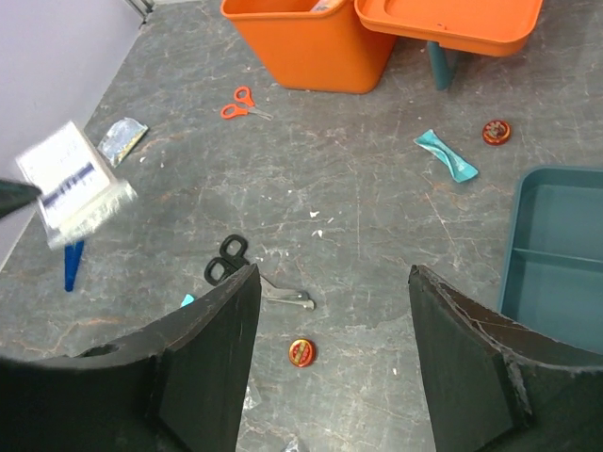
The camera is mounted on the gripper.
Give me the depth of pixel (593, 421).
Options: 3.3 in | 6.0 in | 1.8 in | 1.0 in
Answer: 1.8 in
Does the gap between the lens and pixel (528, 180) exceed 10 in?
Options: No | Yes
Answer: Yes
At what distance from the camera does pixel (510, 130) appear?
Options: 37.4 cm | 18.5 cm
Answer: 37.4 cm
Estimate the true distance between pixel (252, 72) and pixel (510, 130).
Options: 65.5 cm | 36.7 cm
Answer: 36.7 cm
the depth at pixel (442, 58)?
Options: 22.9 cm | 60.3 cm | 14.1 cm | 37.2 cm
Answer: 37.2 cm
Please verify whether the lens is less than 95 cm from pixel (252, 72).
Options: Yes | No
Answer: Yes
